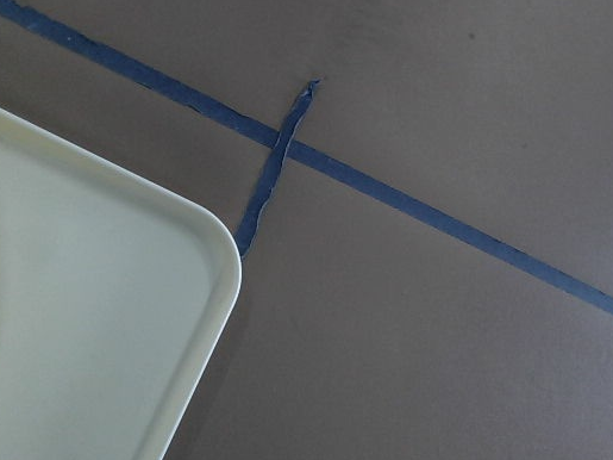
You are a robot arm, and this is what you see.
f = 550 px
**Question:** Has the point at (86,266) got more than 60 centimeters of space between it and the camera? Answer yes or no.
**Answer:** No

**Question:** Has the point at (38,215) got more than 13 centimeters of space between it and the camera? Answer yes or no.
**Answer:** Yes

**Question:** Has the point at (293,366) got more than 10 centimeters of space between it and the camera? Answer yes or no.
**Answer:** Yes

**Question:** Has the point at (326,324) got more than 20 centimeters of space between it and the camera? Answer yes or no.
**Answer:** Yes

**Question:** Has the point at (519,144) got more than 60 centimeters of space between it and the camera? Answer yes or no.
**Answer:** No

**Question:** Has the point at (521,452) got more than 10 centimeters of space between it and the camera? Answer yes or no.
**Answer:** Yes

